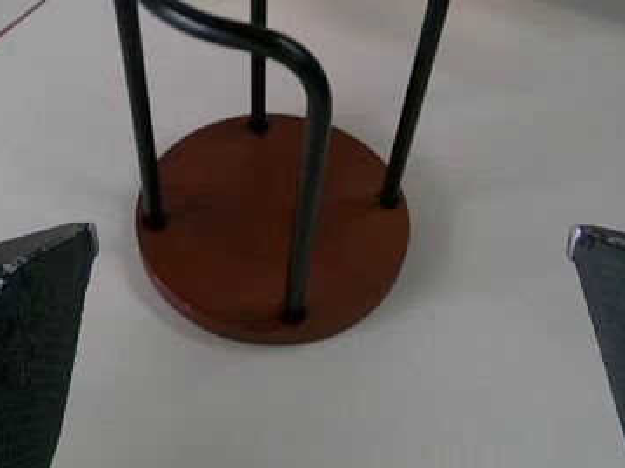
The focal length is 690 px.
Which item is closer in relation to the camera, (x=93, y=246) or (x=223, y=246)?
(x=93, y=246)

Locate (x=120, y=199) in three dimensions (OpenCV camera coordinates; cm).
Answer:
(-7.2, -1.3, 25.4)

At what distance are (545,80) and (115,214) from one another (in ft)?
0.666

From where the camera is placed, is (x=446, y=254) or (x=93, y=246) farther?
(x=446, y=254)

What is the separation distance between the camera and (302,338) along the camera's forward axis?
8.79 inches

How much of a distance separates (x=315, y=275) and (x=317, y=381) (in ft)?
0.115

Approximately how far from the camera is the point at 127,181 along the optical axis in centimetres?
25.8

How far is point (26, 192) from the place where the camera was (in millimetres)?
252

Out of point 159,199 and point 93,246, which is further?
point 159,199

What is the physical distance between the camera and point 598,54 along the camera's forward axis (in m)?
0.336

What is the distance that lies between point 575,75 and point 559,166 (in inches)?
2.54

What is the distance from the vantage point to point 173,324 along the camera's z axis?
22.7cm

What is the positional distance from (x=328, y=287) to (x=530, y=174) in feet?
0.341

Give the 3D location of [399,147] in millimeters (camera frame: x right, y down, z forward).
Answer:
(29, -29, 230)

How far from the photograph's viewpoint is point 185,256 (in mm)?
231

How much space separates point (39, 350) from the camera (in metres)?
0.079

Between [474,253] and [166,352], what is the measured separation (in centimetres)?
11.5

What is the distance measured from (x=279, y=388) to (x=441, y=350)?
0.055 meters

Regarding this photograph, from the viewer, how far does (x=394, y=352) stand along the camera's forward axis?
23.0 centimetres

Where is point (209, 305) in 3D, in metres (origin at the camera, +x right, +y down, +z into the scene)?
(-0.033, 0.023, 0.222)

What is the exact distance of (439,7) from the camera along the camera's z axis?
0.608ft
